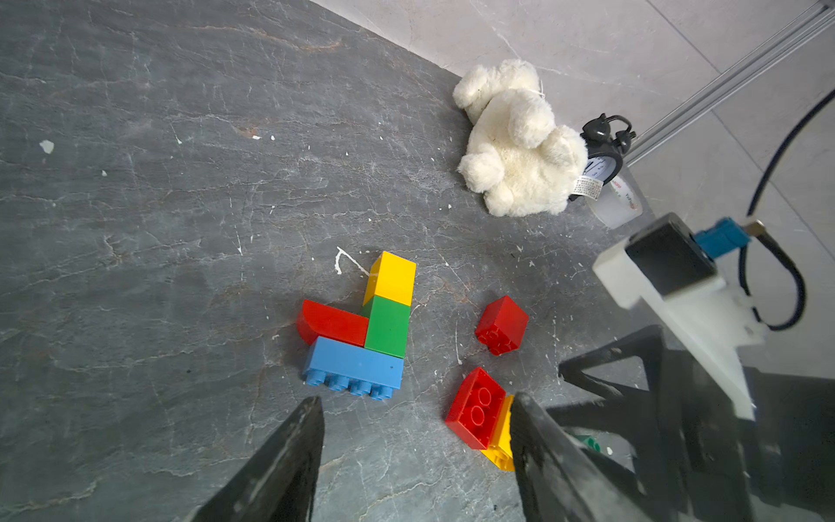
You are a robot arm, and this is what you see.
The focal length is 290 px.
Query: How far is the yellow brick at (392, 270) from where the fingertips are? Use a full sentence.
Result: From the end effector fingertips to the yellow brick at (392, 270) it is 15.2 centimeters.
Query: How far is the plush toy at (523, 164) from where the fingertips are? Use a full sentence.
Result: From the end effector fingertips to the plush toy it is 33.6 centimeters.
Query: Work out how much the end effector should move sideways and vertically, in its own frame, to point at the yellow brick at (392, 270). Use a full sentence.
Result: The sideways and vertical offset from the gripper's axis to the yellow brick at (392, 270) is 2.0 centimeters left and 3.6 centimeters down.
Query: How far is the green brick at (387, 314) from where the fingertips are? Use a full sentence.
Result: From the end effector fingertips to the green brick at (387, 314) it is 13.0 centimeters.
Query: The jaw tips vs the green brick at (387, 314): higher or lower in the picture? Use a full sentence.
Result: In the picture, the jaw tips appear lower than the green brick at (387, 314).
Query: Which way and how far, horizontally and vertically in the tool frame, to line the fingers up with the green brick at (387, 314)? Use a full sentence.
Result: Aligning the claw with the green brick at (387, 314) in the end effector's frame takes 2.3 centimeters left and 5.4 centimeters down.
